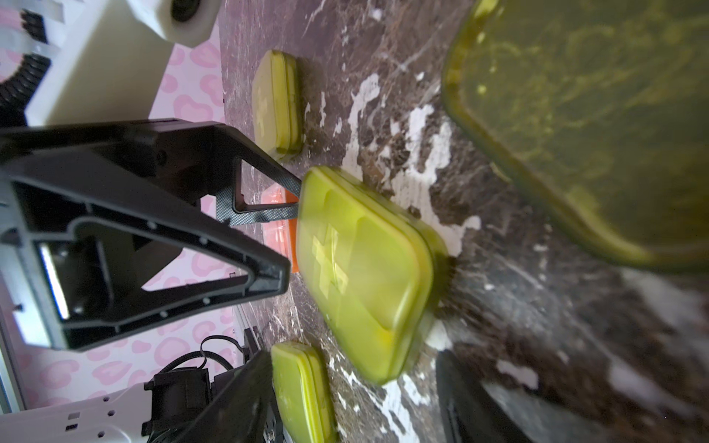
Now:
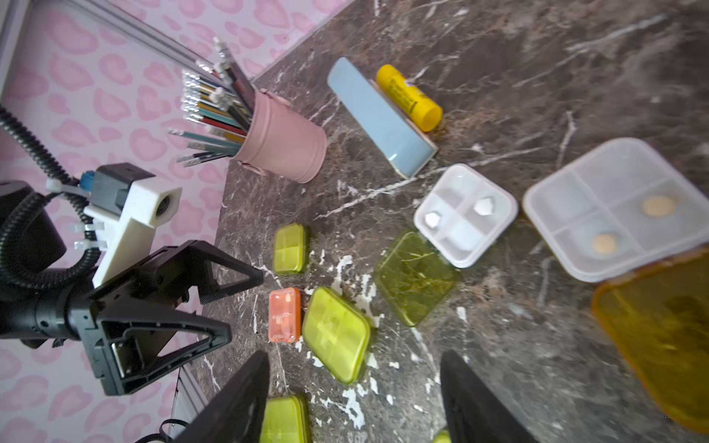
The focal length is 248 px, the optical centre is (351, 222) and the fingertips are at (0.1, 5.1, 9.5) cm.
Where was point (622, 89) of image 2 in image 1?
out of view
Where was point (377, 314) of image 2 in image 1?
[458, 220]
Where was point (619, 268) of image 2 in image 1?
out of view
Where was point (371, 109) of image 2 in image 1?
out of view
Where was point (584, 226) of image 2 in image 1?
out of view
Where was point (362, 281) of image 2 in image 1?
[409, 131]
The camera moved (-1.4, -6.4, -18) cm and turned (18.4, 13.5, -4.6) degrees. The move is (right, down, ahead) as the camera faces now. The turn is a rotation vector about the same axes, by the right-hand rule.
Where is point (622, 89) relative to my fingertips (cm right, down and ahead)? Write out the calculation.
Match in image 1: out of view, so can't triangulate
Depth by eye ≈ 16.7 cm
Right of the camera ≈ 18.3 cm
Down from the camera ≈ -8.3 cm
Offset = (right, down, depth) − fingertips = (18.3, -8.3, 16.7) − (0.1, 5.1, 9.5) = (18.2, -13.4, 7.2) cm
Would closing now pinch that exact spot? no
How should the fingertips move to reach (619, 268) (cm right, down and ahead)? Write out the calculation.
Match in image 1: out of view, so can't triangulate
Depth by eye ≈ 14.5 cm
Right of the camera ≈ 15.7 cm
Down from the camera ≈ 2.5 cm
Offset = (right, down, depth) − fingertips = (15.7, 2.5, 14.5) − (0.1, 5.1, 9.5) = (15.6, -2.6, 5.0) cm
Would closing now pinch that exact spot? no
